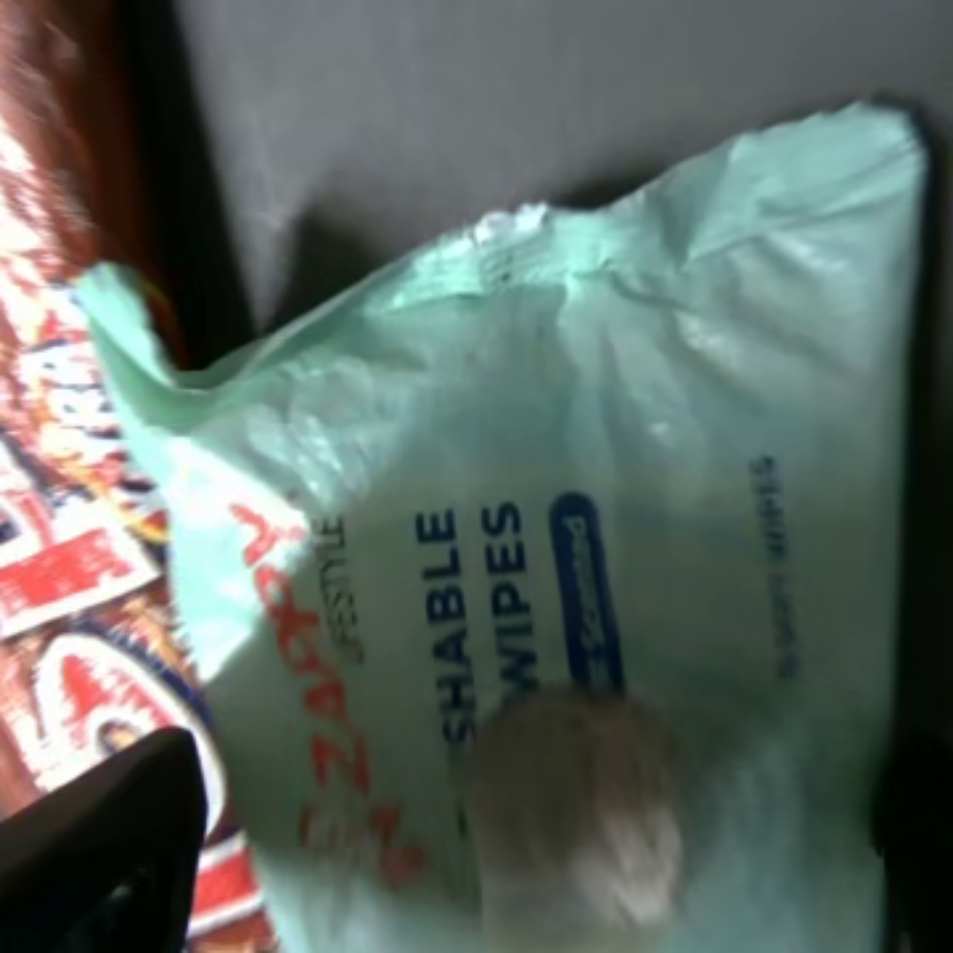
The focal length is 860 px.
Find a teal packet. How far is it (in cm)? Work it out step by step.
Position in the image: (533, 477)
Endpoints: (201, 670), (900, 520)
Span in the image = √((900 - 201)² + (670 - 520)²) = 715 px
True span ≈ 7.5 cm
Distance from the camera = focal length · true span / span in the image = 860 · 7.5 / 715 = 9.0 cm
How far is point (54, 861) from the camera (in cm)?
7.1
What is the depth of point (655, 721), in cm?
8.4
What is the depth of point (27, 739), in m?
0.11
